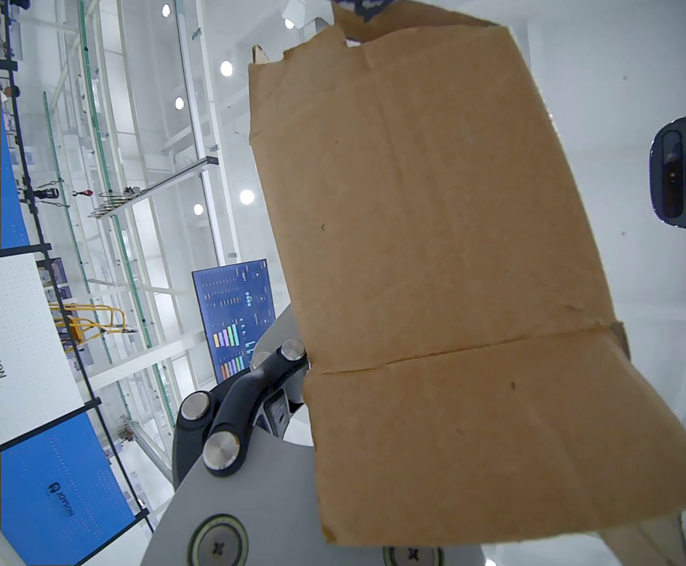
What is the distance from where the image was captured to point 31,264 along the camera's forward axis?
6.306 feet

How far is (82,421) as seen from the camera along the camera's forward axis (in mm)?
2178

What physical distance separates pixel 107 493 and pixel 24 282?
6.691ft

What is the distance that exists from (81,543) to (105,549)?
269mm

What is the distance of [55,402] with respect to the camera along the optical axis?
79.82 inches

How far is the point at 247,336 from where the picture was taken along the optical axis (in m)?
3.428

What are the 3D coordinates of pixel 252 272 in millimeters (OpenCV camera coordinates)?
(-895, -130, 3451)

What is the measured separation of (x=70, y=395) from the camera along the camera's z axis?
211.4 centimetres

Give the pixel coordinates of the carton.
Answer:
[429,241]

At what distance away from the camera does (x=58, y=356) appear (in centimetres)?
206.4

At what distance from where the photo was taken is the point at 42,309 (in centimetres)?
198.3

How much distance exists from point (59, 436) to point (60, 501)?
58.5cm

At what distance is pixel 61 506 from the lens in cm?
202.1

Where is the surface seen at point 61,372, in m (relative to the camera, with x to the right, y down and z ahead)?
(-2.093, 0.732, 2.071)

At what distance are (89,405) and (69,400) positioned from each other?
162 millimetres
